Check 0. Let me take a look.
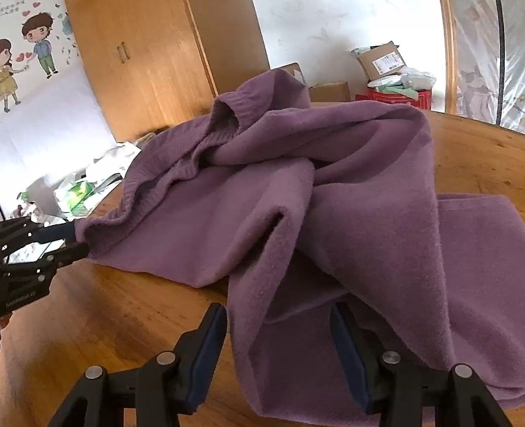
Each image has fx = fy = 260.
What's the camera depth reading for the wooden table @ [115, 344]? 15.6 cm
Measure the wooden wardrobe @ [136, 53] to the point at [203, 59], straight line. 36.4 cm
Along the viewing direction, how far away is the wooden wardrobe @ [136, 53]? 89.0 cm
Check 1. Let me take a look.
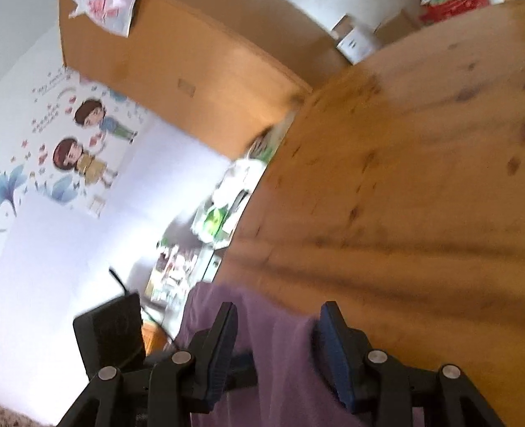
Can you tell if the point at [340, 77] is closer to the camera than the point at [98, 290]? Yes
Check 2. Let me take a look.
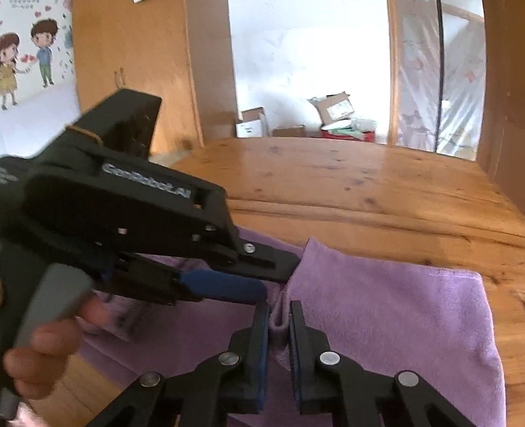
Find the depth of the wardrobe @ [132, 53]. 97.2 cm
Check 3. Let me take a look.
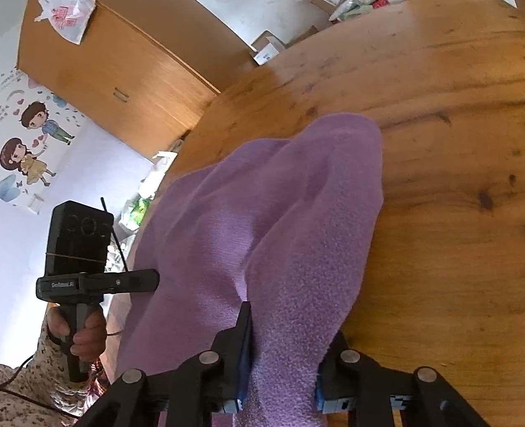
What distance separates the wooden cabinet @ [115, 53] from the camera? 91.2 cm
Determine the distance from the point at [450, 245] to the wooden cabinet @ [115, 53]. 140.1 cm
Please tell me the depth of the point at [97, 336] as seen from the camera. 22.3 cm
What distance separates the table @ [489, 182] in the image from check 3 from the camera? 9.9 cm
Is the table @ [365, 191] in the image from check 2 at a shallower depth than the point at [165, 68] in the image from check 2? Yes
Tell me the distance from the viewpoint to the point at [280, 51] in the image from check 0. 123.1 cm
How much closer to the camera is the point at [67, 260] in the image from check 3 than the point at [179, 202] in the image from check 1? 123.7 cm
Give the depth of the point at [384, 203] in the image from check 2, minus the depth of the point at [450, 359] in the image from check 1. 24.3 cm
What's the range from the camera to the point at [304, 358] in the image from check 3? 7.0 cm
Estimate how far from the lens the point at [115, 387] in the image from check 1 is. 5.7 cm
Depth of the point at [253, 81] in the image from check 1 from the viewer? 102.3 cm
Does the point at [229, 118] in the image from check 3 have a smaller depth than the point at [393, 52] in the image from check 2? Yes
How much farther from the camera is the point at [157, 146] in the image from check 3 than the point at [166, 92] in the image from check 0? 53.1 cm
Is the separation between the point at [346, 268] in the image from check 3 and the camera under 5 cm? No
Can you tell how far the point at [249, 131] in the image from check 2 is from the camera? 153.4 cm
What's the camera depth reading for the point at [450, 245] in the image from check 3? 10.3 cm
